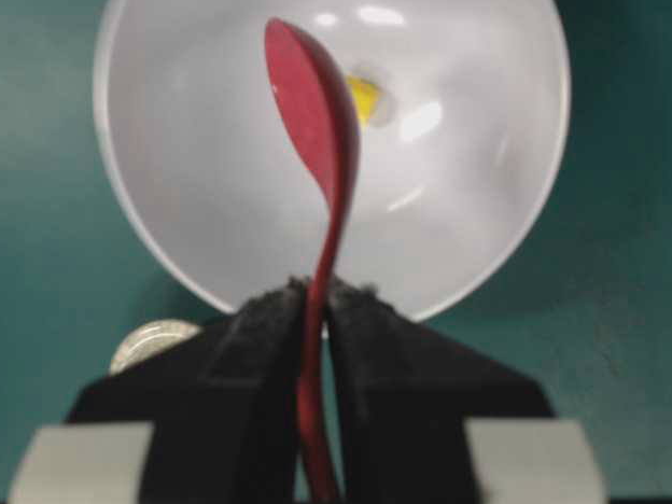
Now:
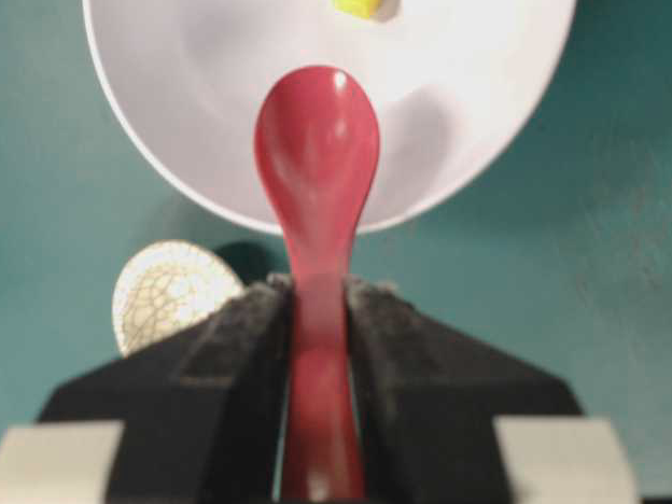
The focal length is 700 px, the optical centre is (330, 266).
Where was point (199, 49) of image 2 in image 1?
[204, 144]
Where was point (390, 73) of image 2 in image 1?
[381, 173]
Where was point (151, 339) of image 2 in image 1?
hidden
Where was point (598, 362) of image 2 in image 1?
hidden
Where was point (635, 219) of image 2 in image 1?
[598, 312]
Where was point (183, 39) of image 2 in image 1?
[189, 135]
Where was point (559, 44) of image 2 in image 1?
[547, 181]
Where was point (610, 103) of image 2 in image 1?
[578, 209]
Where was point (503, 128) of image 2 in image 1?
[494, 248]
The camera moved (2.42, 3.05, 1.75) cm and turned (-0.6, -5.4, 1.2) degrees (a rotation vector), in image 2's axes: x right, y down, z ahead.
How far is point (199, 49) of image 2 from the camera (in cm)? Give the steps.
Match in image 1: (204, 144)
Lens distortion: small
With the camera's turn undone = (204, 144) rotated by (0.6, 5.4, -1.2) degrees = (268, 140)
Disparity in y = 140 - 49 = 91 px
Pixels from centre = 140 - 266 = -126 px
Depth = (focal length * move down - pixels from centre * move ahead) / disparity = (700 * 3.05 - (-126) * 1.75) / 91 = (2135 - (-220.5)) / 91 = 2355.5 / 91 = 25.9 cm
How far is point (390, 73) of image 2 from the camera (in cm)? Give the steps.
Match in image 1: (381, 173)
Lens distortion: small
With the camera's turn undone = (381, 173) rotated by (0.6, 5.4, -1.2) degrees = (446, 163)
Disparity in y = 163 - 73 = 90 px
Pixels from centre = 163 - 266 = -103 px
Depth = (focal length * move down - pixels from centre * move ahead) / disparity = (700 * 3.05 - (-103) * 1.75) / 90 = (2135 - (-180.25)) / 90 = 2315.25 / 90 = 25.7 cm
